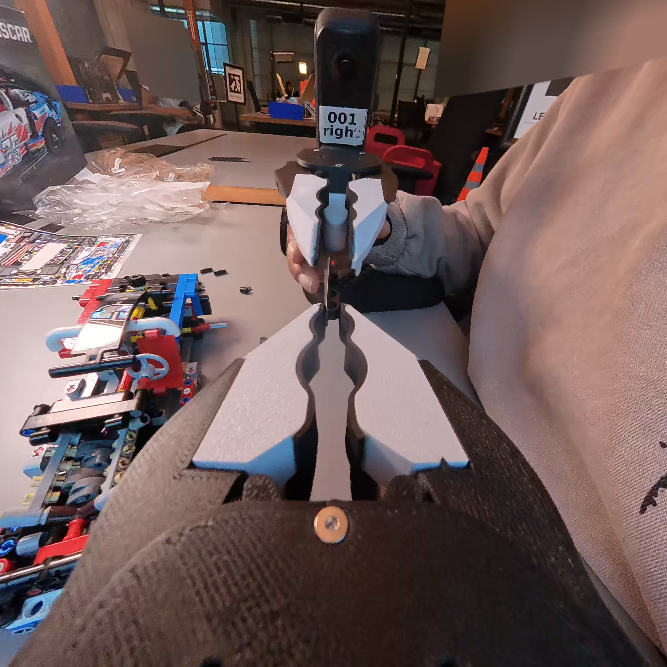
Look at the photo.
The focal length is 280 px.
For point (211, 270) versus point (417, 591), closer to the camera is point (417, 591).
Looking at point (430, 540) and point (231, 122), the one further back is point (231, 122).
The camera sees point (0, 53) at a depth of 0.402 m.
Between point (100, 346) and point (182, 118), the one lying at greater depth is point (182, 118).
